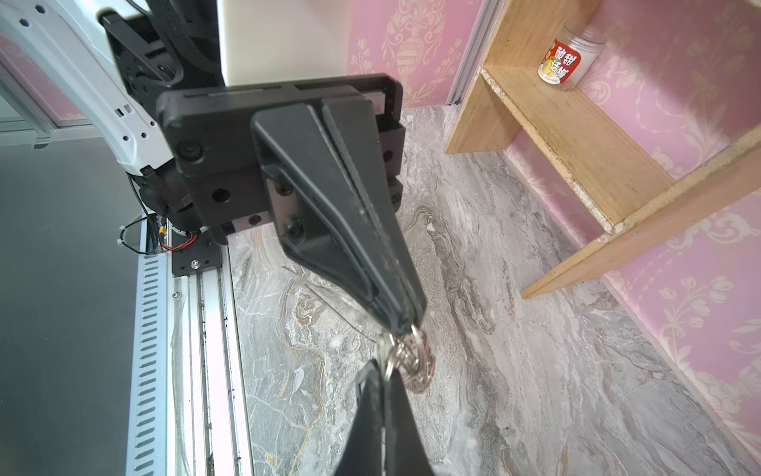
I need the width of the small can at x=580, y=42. 3.1 inches
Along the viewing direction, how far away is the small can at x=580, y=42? 19.2 inches
